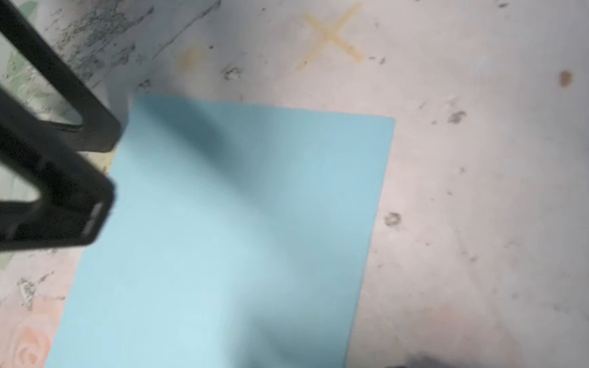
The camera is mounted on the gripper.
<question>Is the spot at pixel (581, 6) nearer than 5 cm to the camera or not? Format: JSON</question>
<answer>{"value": false}</answer>
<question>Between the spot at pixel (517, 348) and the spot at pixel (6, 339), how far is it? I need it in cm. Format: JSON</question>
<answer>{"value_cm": 19.9}</answer>
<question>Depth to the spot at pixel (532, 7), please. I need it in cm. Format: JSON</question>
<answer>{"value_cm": 11.3}</answer>
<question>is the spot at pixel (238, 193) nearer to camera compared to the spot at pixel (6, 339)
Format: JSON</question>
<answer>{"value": true}</answer>
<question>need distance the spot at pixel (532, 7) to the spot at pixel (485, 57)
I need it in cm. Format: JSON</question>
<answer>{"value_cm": 2.0}</answer>
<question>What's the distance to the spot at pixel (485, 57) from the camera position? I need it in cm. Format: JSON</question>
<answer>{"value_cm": 11.4}</answer>
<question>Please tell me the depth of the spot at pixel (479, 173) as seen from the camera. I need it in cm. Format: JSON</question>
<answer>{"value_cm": 10.6}</answer>
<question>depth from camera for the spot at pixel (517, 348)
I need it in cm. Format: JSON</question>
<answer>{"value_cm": 9.3}</answer>
